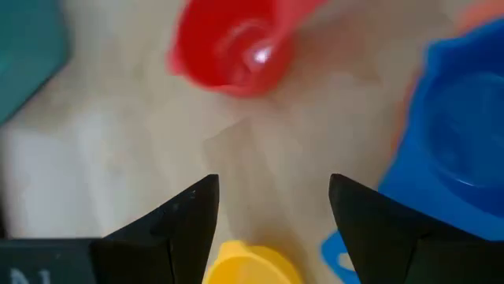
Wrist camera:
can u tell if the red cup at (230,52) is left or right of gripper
left

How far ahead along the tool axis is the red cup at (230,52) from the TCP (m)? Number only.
0.101

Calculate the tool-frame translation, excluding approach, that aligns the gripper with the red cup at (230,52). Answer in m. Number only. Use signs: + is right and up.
[-0.028, 0.055]

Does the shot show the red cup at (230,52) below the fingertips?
no

